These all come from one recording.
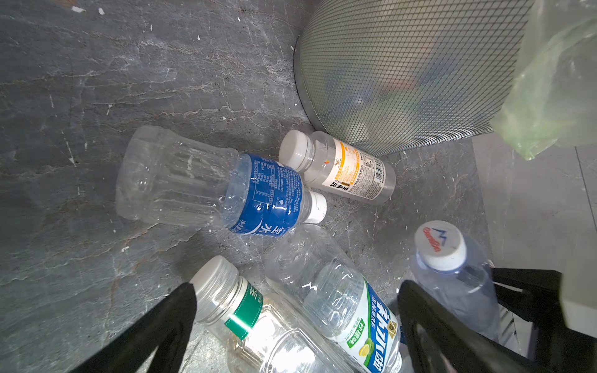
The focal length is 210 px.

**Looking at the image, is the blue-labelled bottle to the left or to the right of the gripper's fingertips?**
Left.

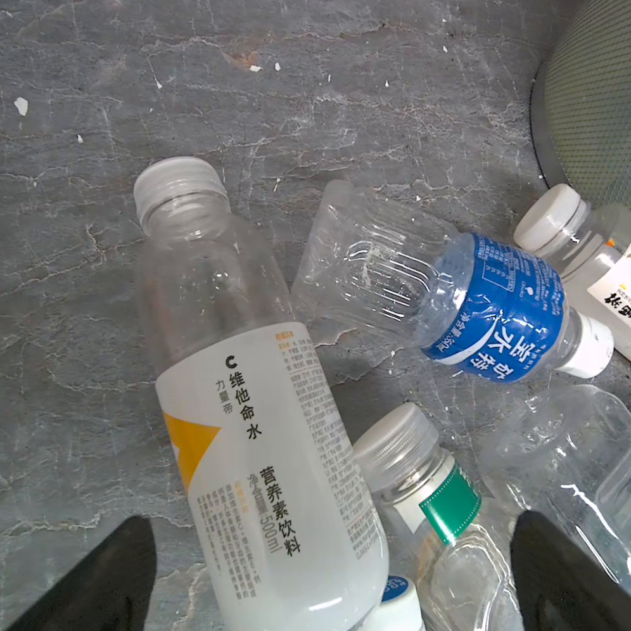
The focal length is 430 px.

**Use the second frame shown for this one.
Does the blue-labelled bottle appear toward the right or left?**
Right.

